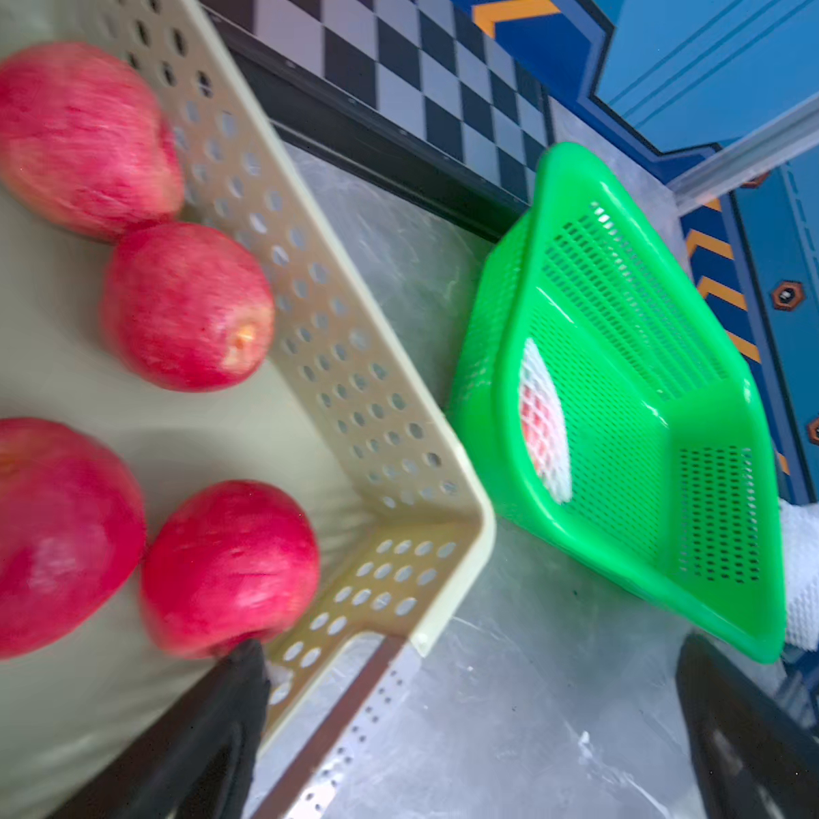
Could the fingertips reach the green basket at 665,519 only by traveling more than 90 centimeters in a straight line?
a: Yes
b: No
b
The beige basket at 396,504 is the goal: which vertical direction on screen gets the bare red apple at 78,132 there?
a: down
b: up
a
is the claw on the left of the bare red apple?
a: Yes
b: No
b
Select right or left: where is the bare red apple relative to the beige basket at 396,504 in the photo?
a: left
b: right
a
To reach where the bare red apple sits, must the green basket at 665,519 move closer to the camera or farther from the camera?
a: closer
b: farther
a
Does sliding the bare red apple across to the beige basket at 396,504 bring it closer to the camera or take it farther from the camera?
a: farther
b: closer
a
